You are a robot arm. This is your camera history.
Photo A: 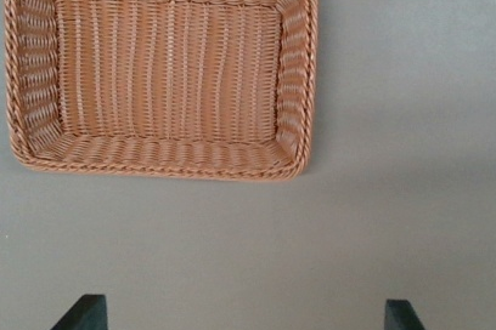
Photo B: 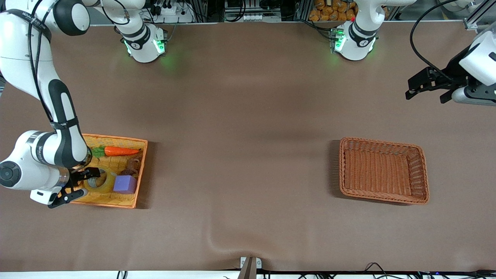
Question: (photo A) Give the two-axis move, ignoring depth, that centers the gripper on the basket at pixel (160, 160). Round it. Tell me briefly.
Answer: That's 13 centimeters left and 1 centimeter up.

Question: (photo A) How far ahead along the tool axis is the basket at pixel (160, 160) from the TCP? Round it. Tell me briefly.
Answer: About 41 centimeters along the axis.

